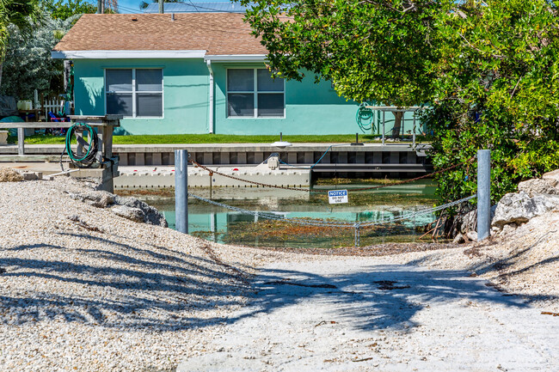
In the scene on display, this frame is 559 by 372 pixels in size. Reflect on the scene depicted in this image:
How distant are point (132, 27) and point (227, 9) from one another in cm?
847

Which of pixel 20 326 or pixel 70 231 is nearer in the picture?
pixel 20 326

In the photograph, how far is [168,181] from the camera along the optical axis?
19.9 meters

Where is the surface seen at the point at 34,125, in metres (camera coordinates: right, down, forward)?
(-5.35, -1.32, 14.28)

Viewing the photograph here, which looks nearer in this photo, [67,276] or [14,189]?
[67,276]

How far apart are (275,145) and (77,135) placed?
9886mm

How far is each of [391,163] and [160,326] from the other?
695 inches

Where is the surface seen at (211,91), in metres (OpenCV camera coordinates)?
(-2.68, -3.71, 25.59)

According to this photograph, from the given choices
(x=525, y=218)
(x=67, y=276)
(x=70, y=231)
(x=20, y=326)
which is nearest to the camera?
(x=20, y=326)

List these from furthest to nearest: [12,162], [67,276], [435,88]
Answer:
[12,162]
[435,88]
[67,276]

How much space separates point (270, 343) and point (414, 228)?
9.46 metres

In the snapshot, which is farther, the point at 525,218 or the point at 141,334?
the point at 525,218

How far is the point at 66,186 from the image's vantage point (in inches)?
416

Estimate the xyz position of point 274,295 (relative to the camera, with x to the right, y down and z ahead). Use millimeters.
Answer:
(-47, 1083, 6473)

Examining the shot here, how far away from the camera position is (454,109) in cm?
1156

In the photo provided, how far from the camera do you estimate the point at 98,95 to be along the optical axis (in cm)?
2588

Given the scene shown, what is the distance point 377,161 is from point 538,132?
11.3 m

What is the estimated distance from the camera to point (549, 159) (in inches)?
404

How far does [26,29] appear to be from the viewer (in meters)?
25.8

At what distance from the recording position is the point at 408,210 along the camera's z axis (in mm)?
16219

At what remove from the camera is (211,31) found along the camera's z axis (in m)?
27.9

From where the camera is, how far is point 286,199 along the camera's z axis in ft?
59.6

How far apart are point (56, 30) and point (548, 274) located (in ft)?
113
